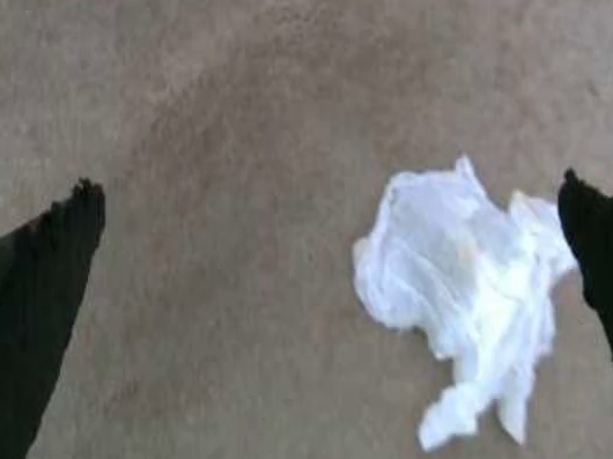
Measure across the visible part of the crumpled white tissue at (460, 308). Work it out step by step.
Actual size: about 9.5 cm
Edges: (352, 276), (554, 336)
Size in pixels = sqrt((554 - 352)^2 + (336 - 276)^2) = 211 px
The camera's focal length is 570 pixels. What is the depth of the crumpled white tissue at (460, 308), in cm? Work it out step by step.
Distance from the camera = focal length * actual size / size in pixels = 570 * 9.5 / 211 = 25.7 cm
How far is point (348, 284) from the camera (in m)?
0.284
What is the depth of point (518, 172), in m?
0.291
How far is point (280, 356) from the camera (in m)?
0.276
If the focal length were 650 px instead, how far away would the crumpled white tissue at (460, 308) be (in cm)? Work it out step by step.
Distance from the camera = focal length * actual size / size in pixels = 650 * 9.5 / 211 = 29.3 cm
